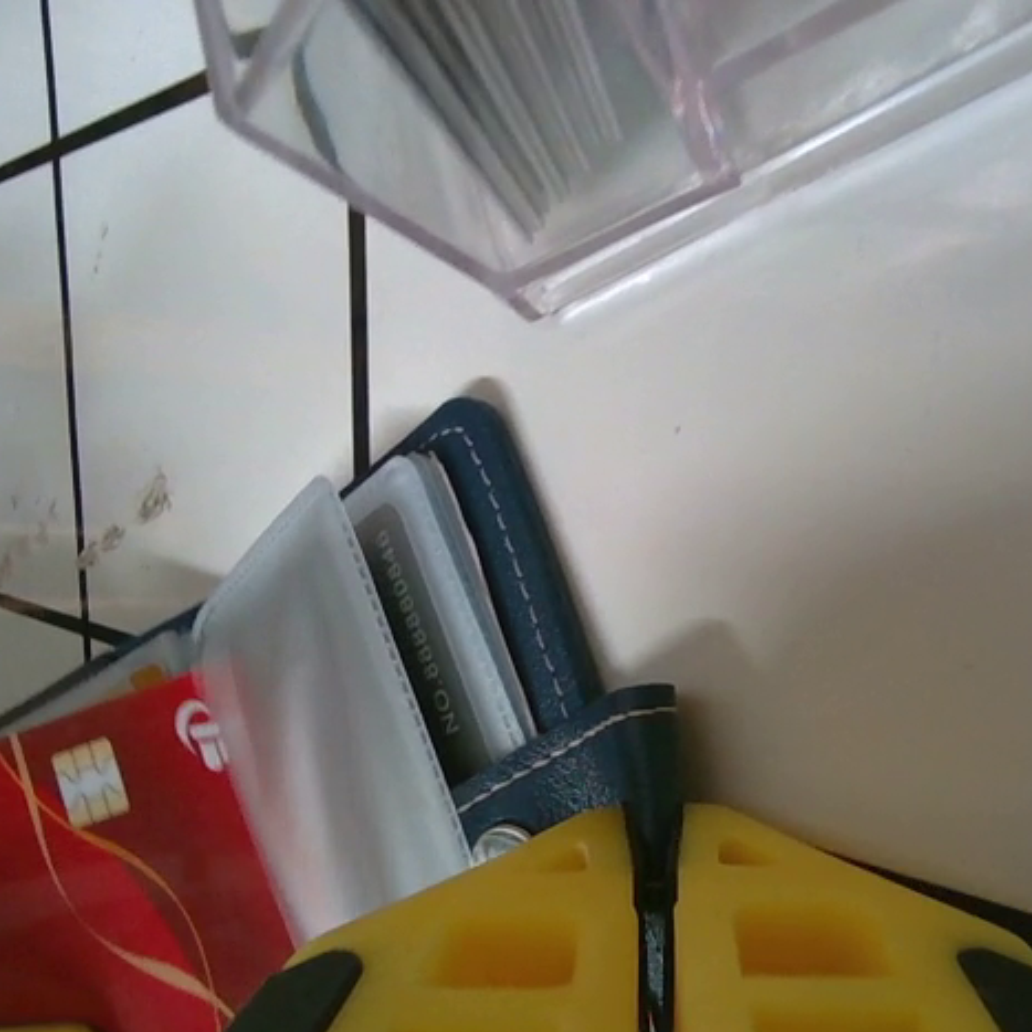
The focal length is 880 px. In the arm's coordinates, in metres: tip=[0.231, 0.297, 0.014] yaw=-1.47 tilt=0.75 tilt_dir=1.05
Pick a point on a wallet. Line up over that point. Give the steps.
Wallet: at (365, 812)
Where the gripper would land: (685, 845)
Gap right in the image ≈ -0.040 m
Gap up in the image ≈ -0.001 m
Image right, in the arm's axes = (cos(yaw), sin(yaw)) = (cos(-1.47), sin(-1.47)) = (0.101, -0.995)
Image up, in the arm's axes = (-sin(yaw), cos(yaw)) = (0.995, 0.101)
Move = gap right × image right + gap up × image up = -0.040 × (0.101, -0.995) + (-0.001) × (0.995, 0.101) = (-0.005, 0.040) m
Target = tip + move = (0.231, 0.297) + (-0.005, 0.040) = (0.226, 0.337) m
Length of the move = √((-0.005)² + 0.040²) = 0.040 m
Lined up to begin with (within 0.02 m)? 0.040 ≥ 0.02, so no
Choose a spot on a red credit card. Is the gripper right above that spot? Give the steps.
Red credit card: at (104, 900)
Where the gripper would land: (685, 845)
Gap right in the image ≈ -0.084 m
Gap up in the image ≈ -0.020 m
Image right, in the arm's axes = (cos(yaw), sin(yaw)) = (cos(-1.47), sin(-1.47)) = (0.101, -0.995)
Image up, in the arm's axes = (-sin(yaw), cos(yaw)) = (0.995, 0.101)
Move = gap right × image right + gap up × image up = -0.084 × (0.101, -0.995) + (-0.020) × (0.995, 0.101) = (-0.028, 0.082) m
Target = tip + move = (0.231, 0.297) + (-0.028, 0.082) = (0.203, 0.379) m
Length of the move = √((-0.028)² + 0.082²) = 0.087 m
Lined up (within 0.02 m)? 0.087 ≥ 0.02, so no
